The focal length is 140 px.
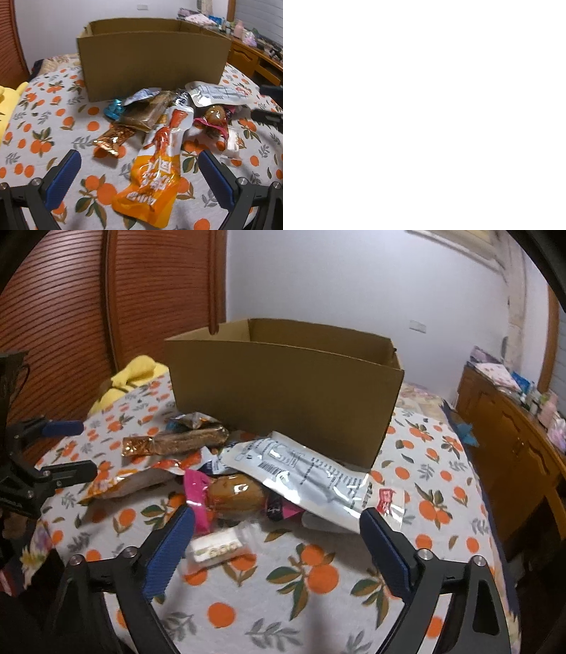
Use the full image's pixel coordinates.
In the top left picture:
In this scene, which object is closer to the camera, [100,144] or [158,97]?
[100,144]

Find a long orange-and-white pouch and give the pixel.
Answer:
(156,171)

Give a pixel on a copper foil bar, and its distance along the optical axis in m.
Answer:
(114,139), 0.176 m

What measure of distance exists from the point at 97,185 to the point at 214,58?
0.31 metres

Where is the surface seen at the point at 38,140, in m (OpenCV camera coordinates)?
(-0.167, 0.042, 0.183)

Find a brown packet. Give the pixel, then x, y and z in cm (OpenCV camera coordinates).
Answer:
[144,116], at (0.4, 0.2, 18.7)

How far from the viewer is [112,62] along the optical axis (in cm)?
20.8

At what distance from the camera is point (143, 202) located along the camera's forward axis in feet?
0.40

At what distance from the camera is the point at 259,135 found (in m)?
0.20

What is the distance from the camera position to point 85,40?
171 millimetres

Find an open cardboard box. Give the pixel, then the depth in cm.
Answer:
(153, 65), 23.2 cm

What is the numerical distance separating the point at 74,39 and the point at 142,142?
2.07 meters

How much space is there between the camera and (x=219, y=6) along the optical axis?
136.6 cm

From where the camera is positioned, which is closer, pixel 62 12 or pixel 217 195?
pixel 217 195

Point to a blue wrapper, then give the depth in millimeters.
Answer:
(114,109), 219 millimeters

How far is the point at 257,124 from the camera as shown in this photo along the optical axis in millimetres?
221

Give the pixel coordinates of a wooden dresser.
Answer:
(264, 61)

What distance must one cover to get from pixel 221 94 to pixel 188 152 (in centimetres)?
12.6

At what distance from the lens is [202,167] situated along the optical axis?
0.332 ft

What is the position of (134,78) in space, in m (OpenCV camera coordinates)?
(-0.011, -0.064, 0.241)

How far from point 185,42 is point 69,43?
2042 millimetres

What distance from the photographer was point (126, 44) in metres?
0.19

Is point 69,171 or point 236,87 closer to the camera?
point 69,171
